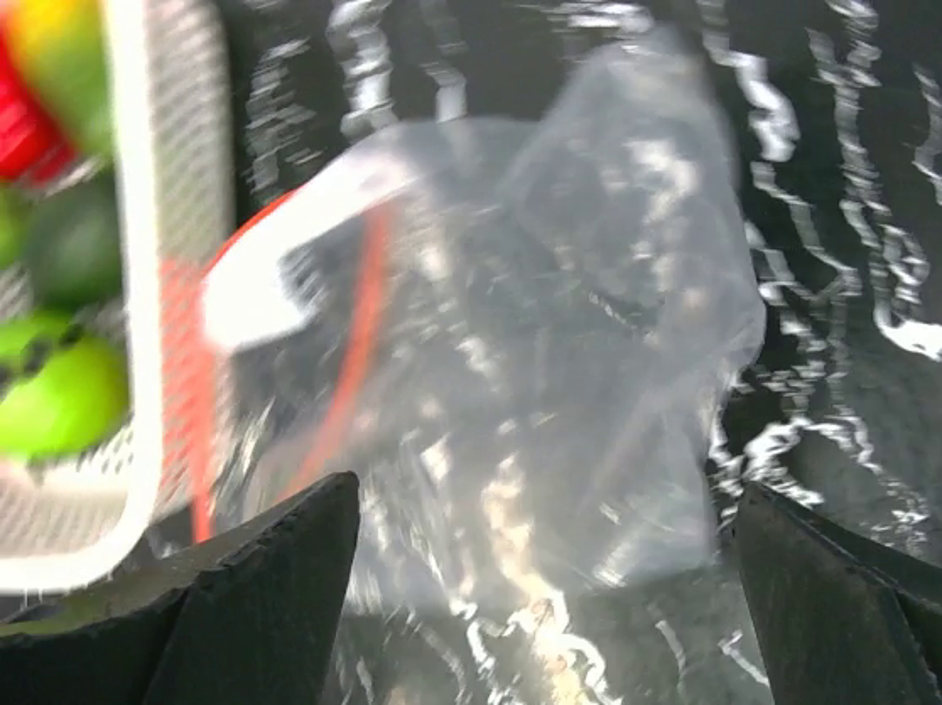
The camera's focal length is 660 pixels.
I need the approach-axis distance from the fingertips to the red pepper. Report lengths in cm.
Around 26.8 centimetres
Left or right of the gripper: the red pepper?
Left
